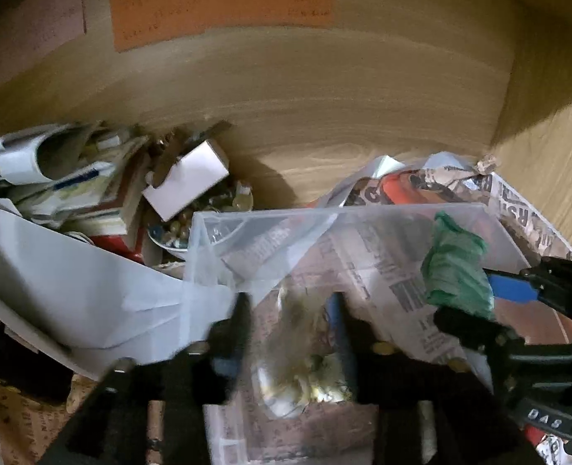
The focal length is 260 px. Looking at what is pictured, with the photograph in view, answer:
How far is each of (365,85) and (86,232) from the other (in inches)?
11.91

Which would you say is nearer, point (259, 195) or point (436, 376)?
point (436, 376)

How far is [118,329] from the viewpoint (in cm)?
16.7

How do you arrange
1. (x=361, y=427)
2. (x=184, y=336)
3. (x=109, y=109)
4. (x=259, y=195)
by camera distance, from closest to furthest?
(x=184, y=336) < (x=361, y=427) < (x=109, y=109) < (x=259, y=195)

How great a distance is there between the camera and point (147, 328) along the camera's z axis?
178mm

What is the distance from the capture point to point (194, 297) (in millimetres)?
123

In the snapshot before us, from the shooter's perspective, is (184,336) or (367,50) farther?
(367,50)

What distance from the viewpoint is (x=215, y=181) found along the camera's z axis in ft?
0.661

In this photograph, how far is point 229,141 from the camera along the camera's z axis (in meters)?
0.256

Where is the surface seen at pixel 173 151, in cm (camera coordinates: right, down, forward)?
(-9.1, -6.5, 18.5)

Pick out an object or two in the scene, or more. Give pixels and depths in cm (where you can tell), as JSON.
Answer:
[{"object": "tan furry soft toy", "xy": [304, 341], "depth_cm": 16.1}, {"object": "clear plastic bin", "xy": [379, 221]}, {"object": "cloth", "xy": [456, 271], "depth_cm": 12.6}, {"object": "white sheet", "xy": [63, 283]}, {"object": "small white box", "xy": [192, 183], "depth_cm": 19.7}]

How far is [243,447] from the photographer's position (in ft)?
0.401

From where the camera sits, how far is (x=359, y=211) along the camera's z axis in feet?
0.582

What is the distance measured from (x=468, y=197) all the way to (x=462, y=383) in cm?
37.6

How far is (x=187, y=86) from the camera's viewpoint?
202 millimetres

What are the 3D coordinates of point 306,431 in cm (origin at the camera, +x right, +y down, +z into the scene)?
(1.3, 13.1, 13.1)

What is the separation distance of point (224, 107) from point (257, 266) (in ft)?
0.519

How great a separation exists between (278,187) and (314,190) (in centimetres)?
4.9
